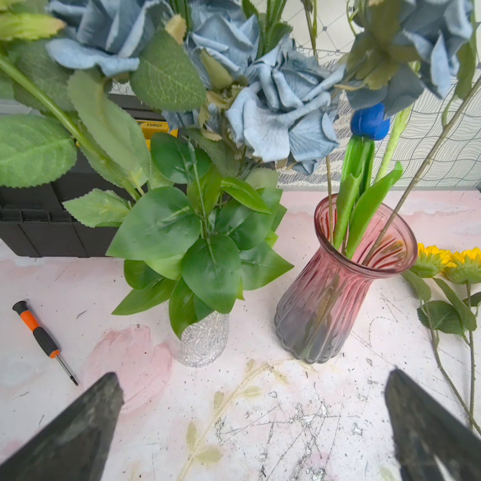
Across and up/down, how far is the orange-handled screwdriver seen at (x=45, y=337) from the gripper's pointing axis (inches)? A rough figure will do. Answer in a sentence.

In the tool frame, pointing the fingers straight at the orange-handled screwdriver seen at (x=45, y=337) calls for a shift of 11 in left and 7 in down.

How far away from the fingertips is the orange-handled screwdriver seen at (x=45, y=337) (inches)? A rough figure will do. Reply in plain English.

Straight-line range from the fingertips to the orange-handled screwdriver seen at (x=45, y=337): 15 in.

